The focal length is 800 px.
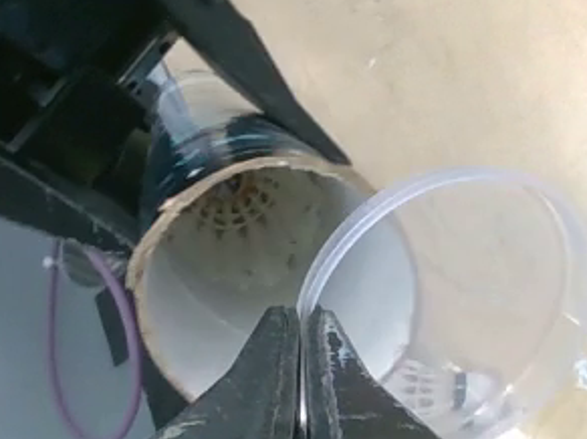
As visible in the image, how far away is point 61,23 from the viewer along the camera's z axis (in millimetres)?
246

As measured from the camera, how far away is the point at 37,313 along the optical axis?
64.0cm

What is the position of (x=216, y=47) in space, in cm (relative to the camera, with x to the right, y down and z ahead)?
(-2.5, -5.5, 25.6)

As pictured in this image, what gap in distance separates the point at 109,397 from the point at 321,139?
35.3 centimetres

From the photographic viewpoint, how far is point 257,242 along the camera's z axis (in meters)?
0.262

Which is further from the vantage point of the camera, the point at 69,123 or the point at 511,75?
the point at 511,75

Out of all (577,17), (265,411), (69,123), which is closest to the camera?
(265,411)

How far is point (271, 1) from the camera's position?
2.071ft

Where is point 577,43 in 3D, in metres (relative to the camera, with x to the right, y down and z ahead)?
(0.169, -0.105, 0.467)

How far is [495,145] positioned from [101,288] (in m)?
0.314

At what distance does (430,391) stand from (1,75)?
16.8 cm

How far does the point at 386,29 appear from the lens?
0.554 meters

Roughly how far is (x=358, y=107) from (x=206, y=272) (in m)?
0.313

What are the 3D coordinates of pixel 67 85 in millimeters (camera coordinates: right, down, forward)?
(-76, -45, 270)

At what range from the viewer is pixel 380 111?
1.739 feet

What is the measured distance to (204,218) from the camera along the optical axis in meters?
0.259

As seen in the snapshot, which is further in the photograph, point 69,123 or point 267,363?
point 69,123

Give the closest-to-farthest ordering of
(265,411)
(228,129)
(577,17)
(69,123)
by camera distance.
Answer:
(265,411), (228,129), (69,123), (577,17)

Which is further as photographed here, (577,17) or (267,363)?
(577,17)

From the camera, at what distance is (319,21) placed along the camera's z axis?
59.3cm

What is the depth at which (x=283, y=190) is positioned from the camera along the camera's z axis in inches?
10.31

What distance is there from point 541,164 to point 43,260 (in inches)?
16.12

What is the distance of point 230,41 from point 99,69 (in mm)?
51
